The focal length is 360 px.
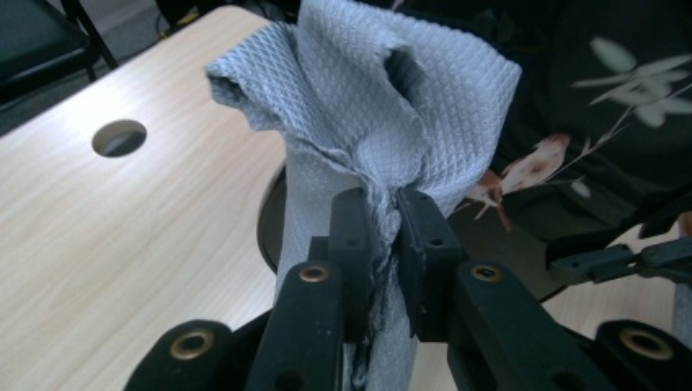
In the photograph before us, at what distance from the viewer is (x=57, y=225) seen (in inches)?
11.52

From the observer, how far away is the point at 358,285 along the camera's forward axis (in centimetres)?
7.6

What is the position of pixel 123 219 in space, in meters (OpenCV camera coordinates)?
(-0.191, 0.020, 0.301)

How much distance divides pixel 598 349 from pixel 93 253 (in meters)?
0.334

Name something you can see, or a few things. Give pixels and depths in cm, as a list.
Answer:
- cloth (384, 105): 10.1 cm

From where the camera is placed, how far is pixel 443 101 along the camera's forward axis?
0.102 meters

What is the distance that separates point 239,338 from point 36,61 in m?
0.960

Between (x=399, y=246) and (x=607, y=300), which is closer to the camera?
(x=399, y=246)

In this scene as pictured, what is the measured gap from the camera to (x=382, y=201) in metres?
0.099

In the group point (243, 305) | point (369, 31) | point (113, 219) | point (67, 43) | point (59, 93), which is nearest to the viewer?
point (369, 31)

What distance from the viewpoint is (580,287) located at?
0.306 metres

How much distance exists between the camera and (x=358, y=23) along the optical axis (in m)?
0.093

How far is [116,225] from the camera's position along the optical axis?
0.975ft

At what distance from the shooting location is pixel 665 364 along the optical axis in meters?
0.053

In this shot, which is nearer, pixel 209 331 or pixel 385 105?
pixel 209 331

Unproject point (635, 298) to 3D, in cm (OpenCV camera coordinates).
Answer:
(25.2, 9.0, 30.5)

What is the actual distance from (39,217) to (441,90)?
13.71 inches

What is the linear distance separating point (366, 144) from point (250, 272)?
212 millimetres
